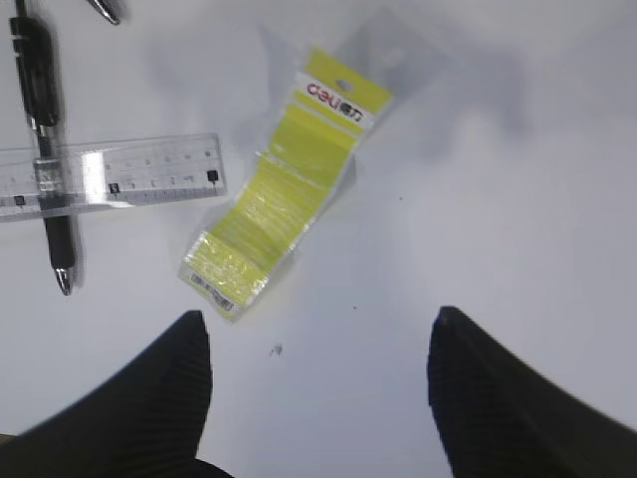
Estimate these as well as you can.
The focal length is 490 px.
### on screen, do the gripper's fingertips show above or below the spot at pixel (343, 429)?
above

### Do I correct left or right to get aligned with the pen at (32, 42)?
left

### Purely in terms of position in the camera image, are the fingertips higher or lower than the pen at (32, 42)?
lower

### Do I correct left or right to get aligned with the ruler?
left

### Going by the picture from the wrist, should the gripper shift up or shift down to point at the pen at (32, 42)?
up

